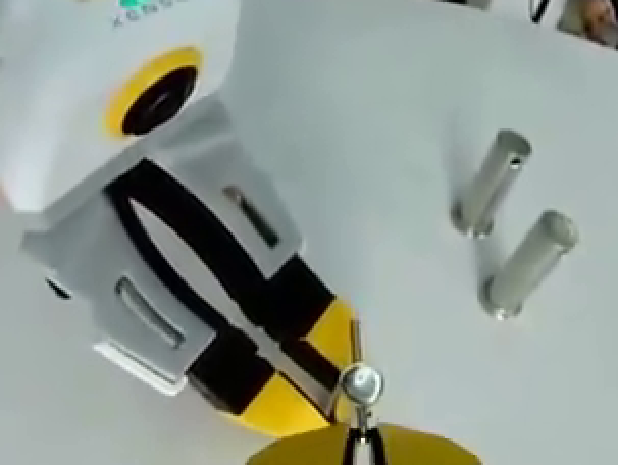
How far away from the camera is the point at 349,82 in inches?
12.57

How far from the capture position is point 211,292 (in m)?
0.206

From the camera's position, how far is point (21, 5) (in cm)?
6.6

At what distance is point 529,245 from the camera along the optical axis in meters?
0.173

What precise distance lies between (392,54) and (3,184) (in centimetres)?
33.9

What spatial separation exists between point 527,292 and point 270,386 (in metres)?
0.131

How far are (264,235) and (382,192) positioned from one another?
0.122 meters

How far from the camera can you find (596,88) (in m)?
0.374

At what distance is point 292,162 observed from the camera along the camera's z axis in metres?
0.262

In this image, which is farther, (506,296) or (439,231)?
(439,231)

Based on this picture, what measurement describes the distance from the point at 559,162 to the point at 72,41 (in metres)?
0.324

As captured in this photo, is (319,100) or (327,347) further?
(319,100)

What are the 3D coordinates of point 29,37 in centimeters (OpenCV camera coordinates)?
(-5.6, -3.8, 6.6)

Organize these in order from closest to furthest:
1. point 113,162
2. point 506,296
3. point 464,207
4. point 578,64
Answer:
point 113,162 → point 506,296 → point 464,207 → point 578,64

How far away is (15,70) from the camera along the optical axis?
70mm

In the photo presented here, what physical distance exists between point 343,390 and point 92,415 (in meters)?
0.117

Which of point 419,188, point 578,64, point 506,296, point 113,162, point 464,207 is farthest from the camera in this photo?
point 578,64

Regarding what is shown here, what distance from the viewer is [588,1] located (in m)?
1.515

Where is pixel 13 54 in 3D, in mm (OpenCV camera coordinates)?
(-62, -37, 69)

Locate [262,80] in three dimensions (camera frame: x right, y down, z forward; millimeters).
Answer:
(-36, -115, 314)

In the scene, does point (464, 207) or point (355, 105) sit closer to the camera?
point (464, 207)

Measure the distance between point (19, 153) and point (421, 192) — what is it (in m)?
0.220

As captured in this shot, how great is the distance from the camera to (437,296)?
0.697ft
